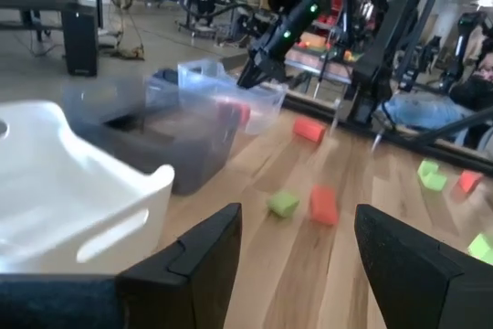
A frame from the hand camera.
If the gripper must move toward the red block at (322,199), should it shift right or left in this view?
right
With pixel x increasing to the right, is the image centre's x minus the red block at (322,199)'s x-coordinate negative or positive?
negative
